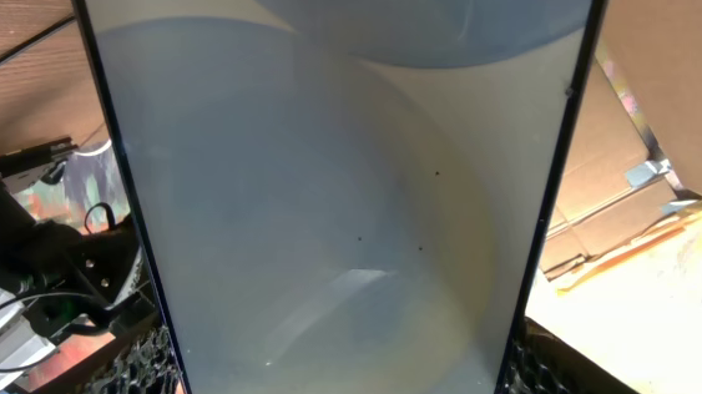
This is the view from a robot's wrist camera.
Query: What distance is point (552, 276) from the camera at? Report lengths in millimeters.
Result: ~1020 millimeters
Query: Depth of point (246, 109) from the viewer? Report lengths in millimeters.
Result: ~62 millimeters
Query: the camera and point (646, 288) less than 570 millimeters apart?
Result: No
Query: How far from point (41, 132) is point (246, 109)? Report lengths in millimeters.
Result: ~578 millimeters
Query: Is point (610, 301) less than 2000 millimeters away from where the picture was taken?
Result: Yes
